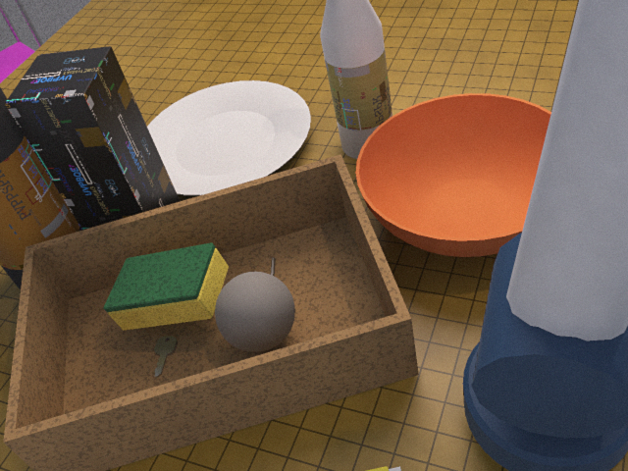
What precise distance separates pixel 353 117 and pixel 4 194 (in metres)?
0.34

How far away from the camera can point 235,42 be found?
954mm

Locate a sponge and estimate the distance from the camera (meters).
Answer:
(167,287), 0.557 meters

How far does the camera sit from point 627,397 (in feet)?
1.23

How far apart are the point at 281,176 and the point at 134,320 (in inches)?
7.14

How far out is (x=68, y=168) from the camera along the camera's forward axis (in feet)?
1.98

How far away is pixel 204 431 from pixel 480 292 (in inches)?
10.07

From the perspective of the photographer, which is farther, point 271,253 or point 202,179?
point 202,179

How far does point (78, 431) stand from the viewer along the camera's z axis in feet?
1.59

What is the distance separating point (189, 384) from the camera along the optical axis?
0.48 metres

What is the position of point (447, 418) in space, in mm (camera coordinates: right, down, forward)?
(100, 137, 505)

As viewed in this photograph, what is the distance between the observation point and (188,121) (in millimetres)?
826

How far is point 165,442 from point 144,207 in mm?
226

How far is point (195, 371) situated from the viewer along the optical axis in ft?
1.88

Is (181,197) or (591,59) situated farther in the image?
(181,197)

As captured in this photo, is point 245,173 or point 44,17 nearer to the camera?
point 245,173

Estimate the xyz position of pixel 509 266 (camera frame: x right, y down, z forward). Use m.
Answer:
(0.125, 0.020, 0.432)

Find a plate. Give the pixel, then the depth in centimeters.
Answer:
(229, 134), 79.7 centimeters

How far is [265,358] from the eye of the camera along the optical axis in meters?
0.48
